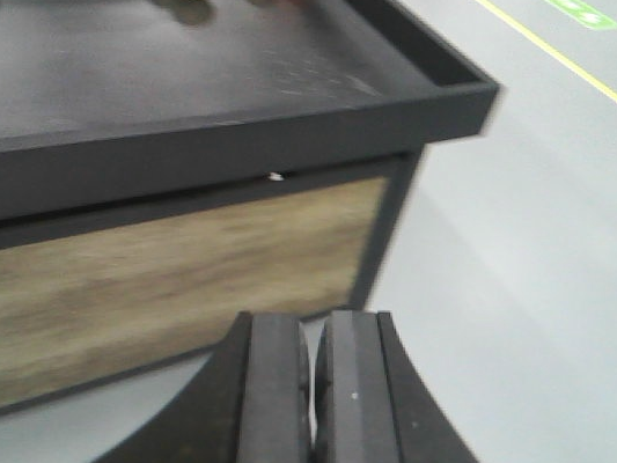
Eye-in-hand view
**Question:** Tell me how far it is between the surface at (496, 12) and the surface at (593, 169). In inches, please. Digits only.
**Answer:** 55.3

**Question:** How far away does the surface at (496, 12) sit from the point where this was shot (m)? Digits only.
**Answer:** 3.087

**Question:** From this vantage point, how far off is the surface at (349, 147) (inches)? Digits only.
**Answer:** 32.1

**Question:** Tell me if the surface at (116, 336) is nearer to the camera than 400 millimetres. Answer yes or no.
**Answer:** No.

